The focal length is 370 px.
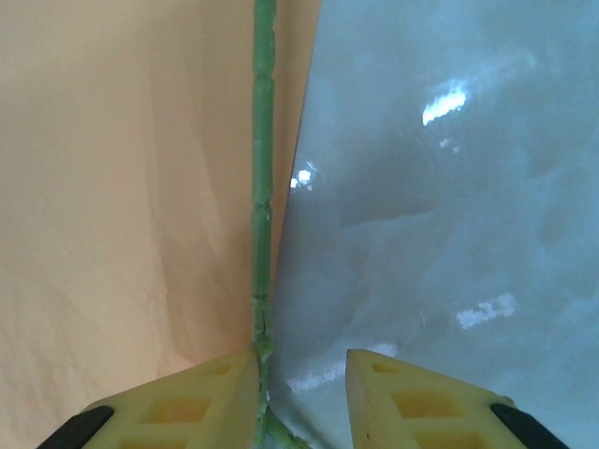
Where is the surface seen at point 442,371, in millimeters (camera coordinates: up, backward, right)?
(-40, -102, 40)

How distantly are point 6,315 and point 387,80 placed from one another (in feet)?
0.45

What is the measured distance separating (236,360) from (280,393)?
0.04 metres

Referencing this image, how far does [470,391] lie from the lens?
2.67 inches

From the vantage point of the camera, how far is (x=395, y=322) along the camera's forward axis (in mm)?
100

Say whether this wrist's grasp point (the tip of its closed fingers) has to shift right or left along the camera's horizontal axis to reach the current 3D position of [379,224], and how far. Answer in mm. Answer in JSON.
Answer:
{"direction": "right", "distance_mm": 19}

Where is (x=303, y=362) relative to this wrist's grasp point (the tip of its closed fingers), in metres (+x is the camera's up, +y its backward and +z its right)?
(-0.004, -0.014, 0.001)

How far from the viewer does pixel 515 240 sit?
88 millimetres

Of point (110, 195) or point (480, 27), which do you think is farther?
point (110, 195)

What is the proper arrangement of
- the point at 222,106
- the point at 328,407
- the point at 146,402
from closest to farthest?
the point at 146,402 → the point at 222,106 → the point at 328,407

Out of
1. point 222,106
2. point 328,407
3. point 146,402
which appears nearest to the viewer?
point 146,402

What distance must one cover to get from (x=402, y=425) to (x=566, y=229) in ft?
0.20

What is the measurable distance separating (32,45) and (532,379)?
0.16 metres

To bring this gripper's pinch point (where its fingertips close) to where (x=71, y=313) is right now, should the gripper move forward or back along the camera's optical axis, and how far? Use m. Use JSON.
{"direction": "forward", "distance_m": 0.021}

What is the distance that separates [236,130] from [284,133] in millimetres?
12

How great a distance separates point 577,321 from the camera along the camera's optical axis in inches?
3.62

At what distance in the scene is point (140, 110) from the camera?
9.2cm

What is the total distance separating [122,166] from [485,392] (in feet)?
0.32

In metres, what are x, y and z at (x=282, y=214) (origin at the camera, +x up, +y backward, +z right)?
(0.004, -0.095, -0.004)

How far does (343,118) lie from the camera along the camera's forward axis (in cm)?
8.6

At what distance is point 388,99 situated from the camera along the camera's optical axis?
0.08 m

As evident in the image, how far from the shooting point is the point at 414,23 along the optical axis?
7.8 cm

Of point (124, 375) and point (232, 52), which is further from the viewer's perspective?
point (124, 375)

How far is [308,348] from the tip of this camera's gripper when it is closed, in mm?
13

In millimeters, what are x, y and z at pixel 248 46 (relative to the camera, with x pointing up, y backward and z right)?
(42, -84, -12)

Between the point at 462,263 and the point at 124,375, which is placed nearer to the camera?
the point at 462,263

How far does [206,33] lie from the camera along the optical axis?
0.08 meters
